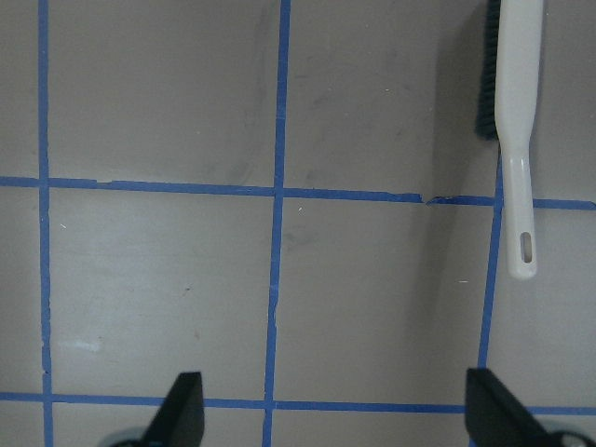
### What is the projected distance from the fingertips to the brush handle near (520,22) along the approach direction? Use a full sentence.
Moving straight along its axis, the tool tip reaches the level of the brush handle near (520,22) after 0.255 m.

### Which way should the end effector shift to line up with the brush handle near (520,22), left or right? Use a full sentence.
Measured against the claw, the brush handle near (520,22) lies right.

